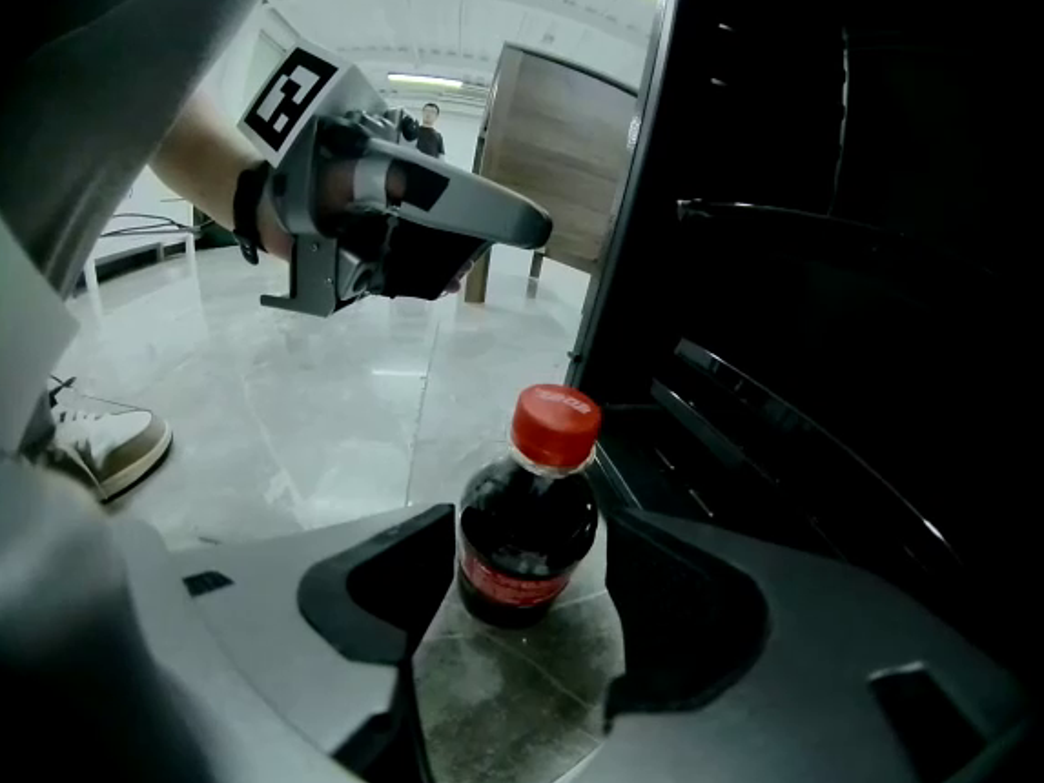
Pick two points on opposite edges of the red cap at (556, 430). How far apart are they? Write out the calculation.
True span ≈ 3.0 cm
Edge pixels: (513, 419), (596, 440)
Span in pixels = sqrt((596 - 513)^2 + (440 - 419)^2) = 86 px
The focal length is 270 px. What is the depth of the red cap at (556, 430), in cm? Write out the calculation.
Distance = focal length * true span / span in pixels = 270 * 3.0 / 86 = 9.4 cm
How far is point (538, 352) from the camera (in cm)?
57.0
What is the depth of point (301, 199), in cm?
8.8
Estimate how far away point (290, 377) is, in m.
0.326
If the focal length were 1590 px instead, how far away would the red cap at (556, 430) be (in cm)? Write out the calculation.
Distance = focal length * true span / span in pixels = 1590 * 3.0 / 86 = 55.5 cm
